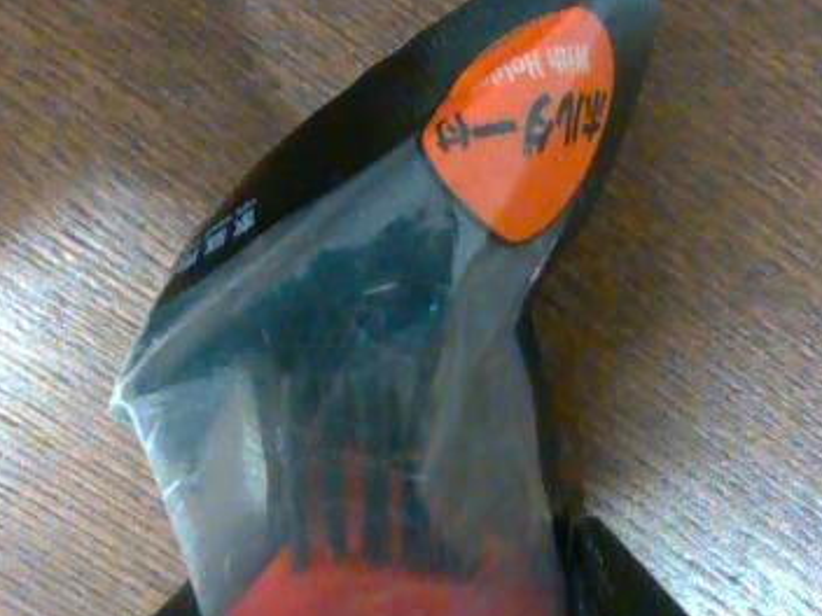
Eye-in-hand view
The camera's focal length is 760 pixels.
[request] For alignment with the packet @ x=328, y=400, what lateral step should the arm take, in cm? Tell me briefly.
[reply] About 1.0cm left, I think.
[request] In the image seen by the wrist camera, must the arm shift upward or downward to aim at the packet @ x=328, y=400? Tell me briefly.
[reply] Up, toward the packet @ x=328, y=400.
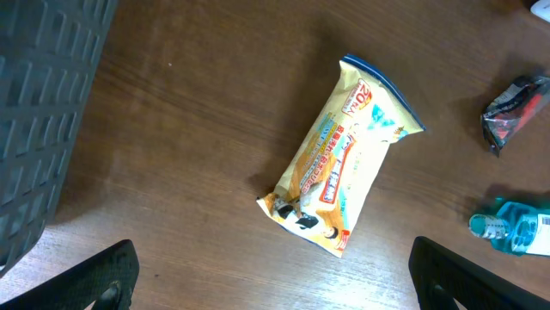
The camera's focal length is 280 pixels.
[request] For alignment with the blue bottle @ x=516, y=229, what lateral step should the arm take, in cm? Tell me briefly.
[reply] About 32.1cm right, I think.
